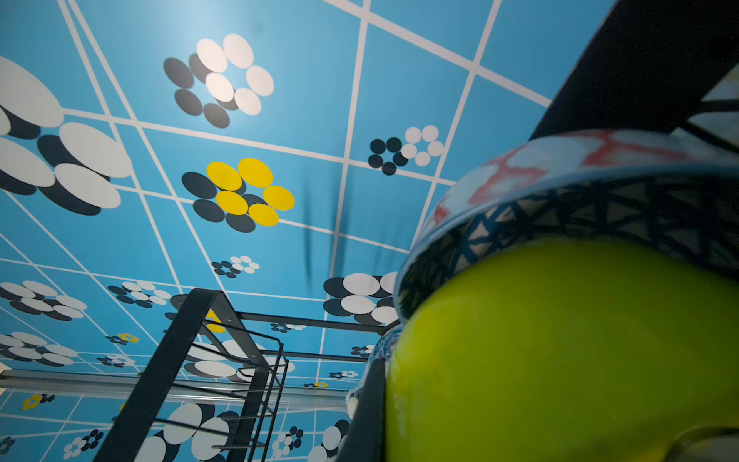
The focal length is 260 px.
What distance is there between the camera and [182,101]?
0.213 meters

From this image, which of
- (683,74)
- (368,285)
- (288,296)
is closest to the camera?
(683,74)

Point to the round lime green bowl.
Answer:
(560,340)

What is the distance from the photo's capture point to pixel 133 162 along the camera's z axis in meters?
0.254

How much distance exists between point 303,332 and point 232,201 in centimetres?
30.8

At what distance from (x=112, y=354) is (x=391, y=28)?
0.843m

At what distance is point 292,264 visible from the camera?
359 millimetres

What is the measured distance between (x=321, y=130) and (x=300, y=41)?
2.43 inches

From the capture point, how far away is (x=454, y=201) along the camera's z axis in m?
0.070

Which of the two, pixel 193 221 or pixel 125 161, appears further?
pixel 193 221

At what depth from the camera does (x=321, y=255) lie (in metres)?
0.343

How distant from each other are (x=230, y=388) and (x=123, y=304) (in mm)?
383

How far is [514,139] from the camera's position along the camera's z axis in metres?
0.225

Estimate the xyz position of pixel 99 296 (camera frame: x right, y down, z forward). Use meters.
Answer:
(-0.470, 0.108, 0.426)

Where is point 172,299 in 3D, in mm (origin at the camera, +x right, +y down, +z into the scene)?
(-351, 112, 426)

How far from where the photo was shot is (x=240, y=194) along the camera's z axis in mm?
277

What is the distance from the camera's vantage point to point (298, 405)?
705 mm

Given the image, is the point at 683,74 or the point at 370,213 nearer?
the point at 683,74
